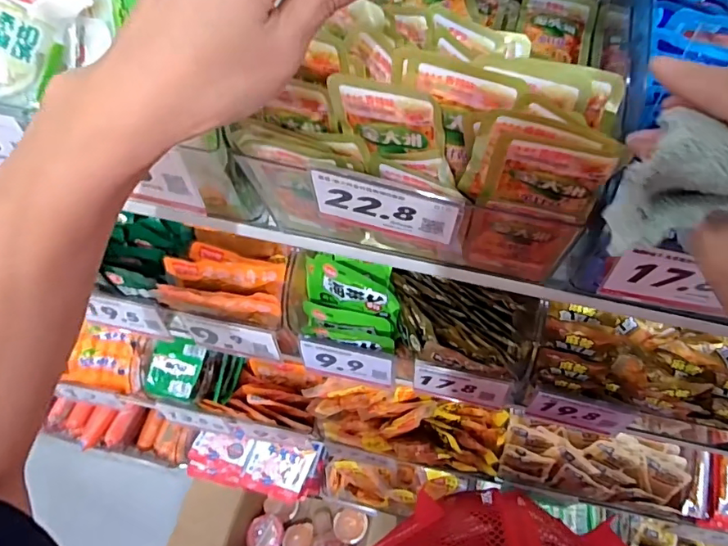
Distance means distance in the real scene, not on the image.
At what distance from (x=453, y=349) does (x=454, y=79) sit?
0.269 m

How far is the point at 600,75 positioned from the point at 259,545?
1.291 m

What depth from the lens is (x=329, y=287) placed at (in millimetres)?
499

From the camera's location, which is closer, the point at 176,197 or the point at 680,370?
the point at 176,197

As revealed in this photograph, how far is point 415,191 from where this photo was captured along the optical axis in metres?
0.311

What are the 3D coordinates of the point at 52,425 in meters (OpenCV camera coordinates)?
(-0.507, 0.256, 0.943)

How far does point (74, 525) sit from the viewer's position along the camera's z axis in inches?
52.88

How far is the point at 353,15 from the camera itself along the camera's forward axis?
35.4 cm

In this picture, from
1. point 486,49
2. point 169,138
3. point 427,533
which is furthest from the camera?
point 427,533

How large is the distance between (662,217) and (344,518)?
4.249 feet

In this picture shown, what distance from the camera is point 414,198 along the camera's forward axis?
315mm

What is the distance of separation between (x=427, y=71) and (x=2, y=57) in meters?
0.297

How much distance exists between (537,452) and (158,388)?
51.5cm

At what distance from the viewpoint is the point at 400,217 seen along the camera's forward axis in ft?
1.115

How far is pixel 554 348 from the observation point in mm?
455

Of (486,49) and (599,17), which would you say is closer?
(486,49)

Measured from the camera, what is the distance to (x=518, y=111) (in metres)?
0.246

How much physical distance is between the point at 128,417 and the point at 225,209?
0.689m

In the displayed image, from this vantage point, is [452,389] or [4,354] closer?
[4,354]

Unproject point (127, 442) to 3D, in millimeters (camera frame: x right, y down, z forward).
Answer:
(-405, 300, 970)

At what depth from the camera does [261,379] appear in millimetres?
695

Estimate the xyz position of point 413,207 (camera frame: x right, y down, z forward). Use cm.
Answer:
(3.5, -4.2, 32.2)

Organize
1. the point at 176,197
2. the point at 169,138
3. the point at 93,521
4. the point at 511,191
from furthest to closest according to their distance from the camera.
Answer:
the point at 93,521
the point at 176,197
the point at 511,191
the point at 169,138
